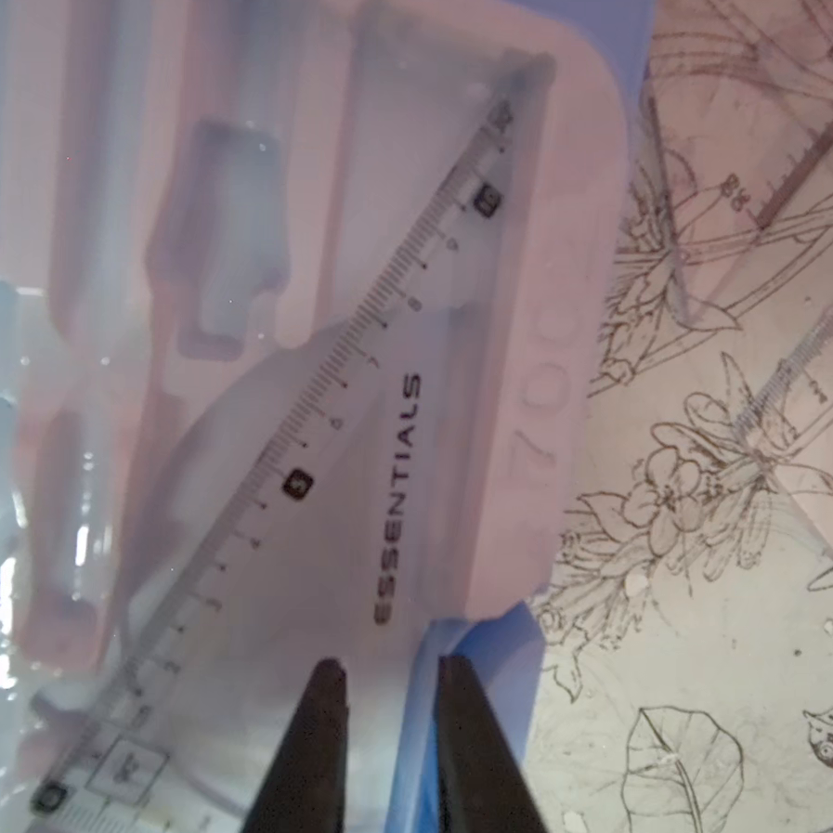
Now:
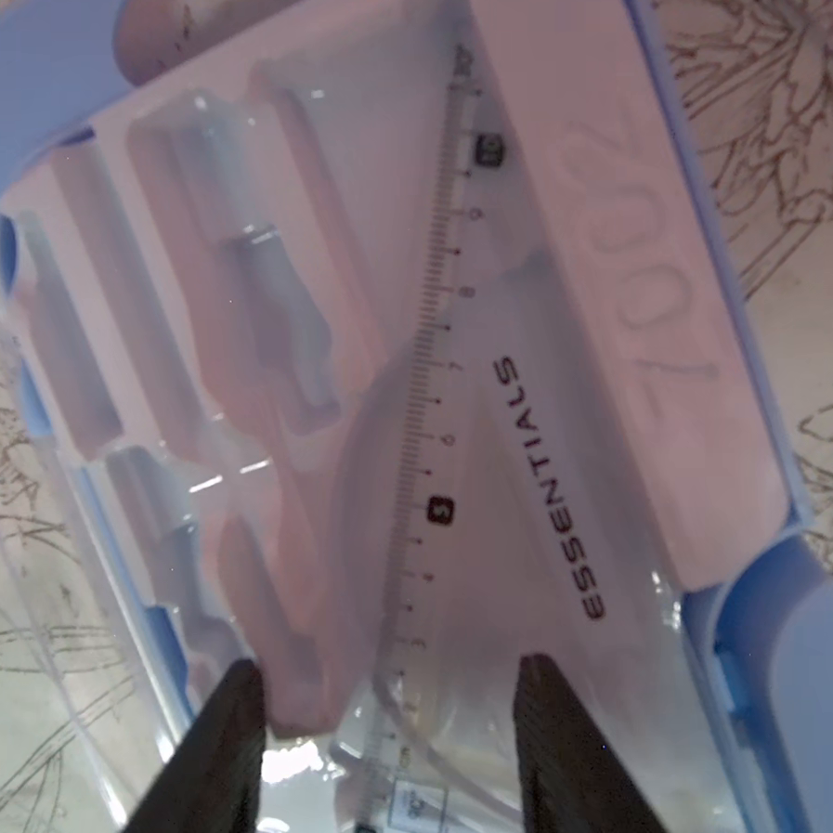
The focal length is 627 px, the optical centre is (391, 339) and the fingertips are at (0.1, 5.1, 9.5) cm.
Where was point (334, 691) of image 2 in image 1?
[104, 634]
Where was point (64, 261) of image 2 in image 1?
[17, 12]
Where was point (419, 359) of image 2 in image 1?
[346, 340]
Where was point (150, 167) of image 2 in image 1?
out of view
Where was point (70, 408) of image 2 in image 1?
out of view
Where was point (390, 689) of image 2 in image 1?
[157, 642]
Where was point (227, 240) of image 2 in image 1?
[215, 121]
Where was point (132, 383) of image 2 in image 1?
[41, 209]
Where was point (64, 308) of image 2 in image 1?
out of view
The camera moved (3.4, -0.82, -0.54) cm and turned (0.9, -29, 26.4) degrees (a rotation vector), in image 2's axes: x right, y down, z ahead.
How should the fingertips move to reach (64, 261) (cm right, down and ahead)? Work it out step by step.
Same point in image 1: (17, 12)
Lens distortion: small
Without the rotation = (17, 12) rotated by (-0.9, 29, -26.4) degrees = (282, 180)
Parallax in x = 282 - 64 = 218 px
Pixels from centre = 282 - 391 = -109 px
Depth = (focal length * move right - pixels from centre * move ahead) / parallax = (627 * 3.4 - (-109) * (-0.54)) / 218 = (2131.8 - 58.86) / 218 = 2072.94 / 218 = 9.5 cm
Right of the camera = (x - centre x) * depth / focal length = (64 - 391) * 9.5 / 627 = -5.0 cm
Down from the camera = (y - centre y) * depth / focal length = (261 - 339) * 9.5 / 627 = -1.2 cm
From the fingertips = (right, down, depth) - fingertips = (-5.0, -1.2, 9.5) - (0.1, 5.1, 9.5) = (-5.1, -6.3, 0.0) cm
Between the fingers? no
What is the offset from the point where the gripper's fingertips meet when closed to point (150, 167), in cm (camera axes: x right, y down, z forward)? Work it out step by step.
Same point in image 1: out of view, so can't triangulate
Depth ~ 9.3 cm
Right of the camera ~ -3.6 cm
Down from the camera ~ -2.4 cm
From the fingertips = (right, down, depth) - fingertips = (-3.6, -2.4, 9.3) - (0.1, 5.1, 9.5) = (-3.7, -7.5, -0.2) cm
Between the fingers? no
